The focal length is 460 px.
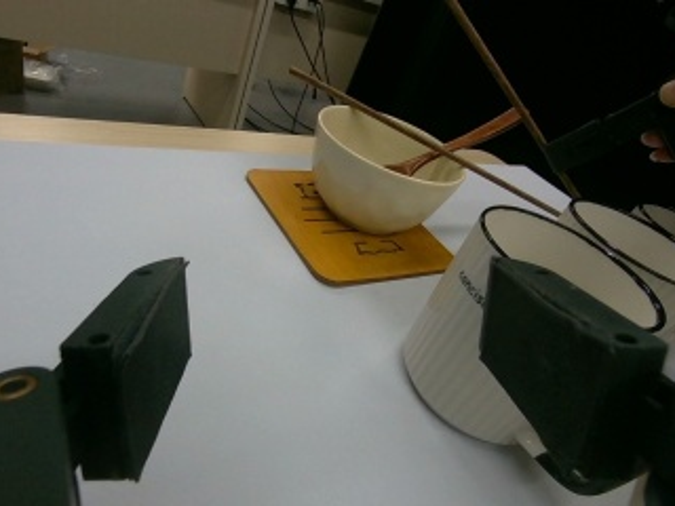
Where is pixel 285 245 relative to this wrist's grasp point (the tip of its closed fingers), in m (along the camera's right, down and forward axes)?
(-0.037, -0.012, 0.204)

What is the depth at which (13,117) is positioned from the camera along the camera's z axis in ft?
1.166

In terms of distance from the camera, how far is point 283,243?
31.7cm

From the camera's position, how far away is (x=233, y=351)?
22.8 centimetres

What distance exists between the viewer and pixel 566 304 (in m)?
0.082

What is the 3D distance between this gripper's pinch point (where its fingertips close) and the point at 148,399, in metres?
0.056

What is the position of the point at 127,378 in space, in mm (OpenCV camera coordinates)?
(-30, 18, 62)

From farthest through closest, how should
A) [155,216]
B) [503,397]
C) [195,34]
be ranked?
[195,34], [155,216], [503,397]

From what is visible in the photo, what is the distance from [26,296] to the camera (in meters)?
0.205

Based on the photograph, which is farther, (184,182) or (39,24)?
(39,24)

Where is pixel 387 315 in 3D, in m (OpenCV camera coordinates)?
(0.031, 0.040, 0.297)

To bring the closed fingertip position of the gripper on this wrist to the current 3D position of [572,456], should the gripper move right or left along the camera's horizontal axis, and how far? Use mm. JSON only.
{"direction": "right", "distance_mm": 38}

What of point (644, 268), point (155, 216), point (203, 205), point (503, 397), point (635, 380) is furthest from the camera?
point (203, 205)

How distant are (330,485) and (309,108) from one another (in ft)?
7.914

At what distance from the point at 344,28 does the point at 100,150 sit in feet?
5.073

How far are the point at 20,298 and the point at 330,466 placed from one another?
16.4 cm

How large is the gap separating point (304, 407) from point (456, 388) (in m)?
0.076

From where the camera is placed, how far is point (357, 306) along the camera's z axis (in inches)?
11.51

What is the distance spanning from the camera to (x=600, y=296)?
0.246 m

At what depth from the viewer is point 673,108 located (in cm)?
30.8

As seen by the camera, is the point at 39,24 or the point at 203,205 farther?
the point at 39,24

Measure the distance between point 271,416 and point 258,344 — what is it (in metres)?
0.042

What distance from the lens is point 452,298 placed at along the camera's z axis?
0.745 ft

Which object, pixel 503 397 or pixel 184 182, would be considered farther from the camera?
pixel 184 182

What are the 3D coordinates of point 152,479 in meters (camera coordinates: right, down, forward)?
(-0.070, 0.086, 0.166)

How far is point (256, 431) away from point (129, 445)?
0.144m

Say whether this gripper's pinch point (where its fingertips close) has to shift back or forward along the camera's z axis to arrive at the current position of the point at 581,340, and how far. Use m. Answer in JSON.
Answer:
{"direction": "back", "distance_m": 0.037}
